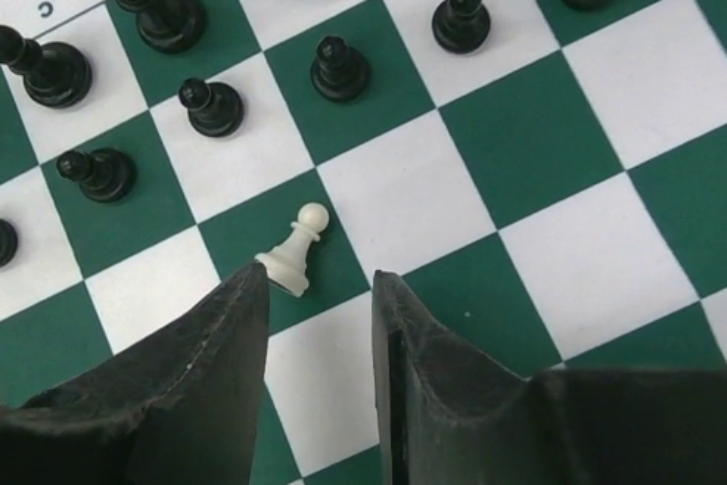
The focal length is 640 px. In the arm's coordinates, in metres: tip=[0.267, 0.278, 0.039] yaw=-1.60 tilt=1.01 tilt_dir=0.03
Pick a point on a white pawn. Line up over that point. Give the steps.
White pawn: at (282, 260)
Spot straight below the gripper: (330, 281)
Gap right in the image ≈ -0.012 m
Gap up in the image ≈ 0.005 m
Image right, in the arm's axes = (cos(yaw), sin(yaw)) = (cos(-1.60), sin(-1.60)) = (-0.029, -1.000)
Image up, in the arm's axes = (-sin(yaw), cos(yaw)) = (1.000, -0.029)
Move = gap right * image right + gap up * image up = -0.012 * (-0.029, -1.000) + 0.005 * (1.000, -0.029) = (0.005, 0.012) m
Goal = tip + move = (0.267, 0.278) + (0.005, 0.012) = (0.272, 0.290) m
Distance to move = sqrt(0.005^2 + 0.012^2) = 0.013 m
Already lined up (within 0.02 m)? 0.013 < 0.02, so yes
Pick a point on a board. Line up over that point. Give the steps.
Board: at (655, 189)
Spot straight below the gripper: (330, 281)
Gap right in the image ≈ 0.086 m
Gap up in the image ≈ 0.024 m
Image right, in the arm's axes = (cos(yaw), sin(yaw)) = (cos(-1.60), sin(-1.60)) = (-0.029, -1.000)
Image up, in the arm's axes = (-sin(yaw), cos(yaw)) = (1.000, -0.029)
Move = gap right * image right + gap up * image up = 0.086 * (-0.029, -1.000) + 0.024 * (1.000, -0.029) = (0.022, -0.087) m
Goal = tip + move = (0.267, 0.278) + (0.022, -0.087) = (0.289, 0.191) m
Distance to move = sqrt(0.022^2 + (-0.087)^2) = 0.090 m
Already lined up (within 0.02 m)? 0.090 >= 0.02, so no
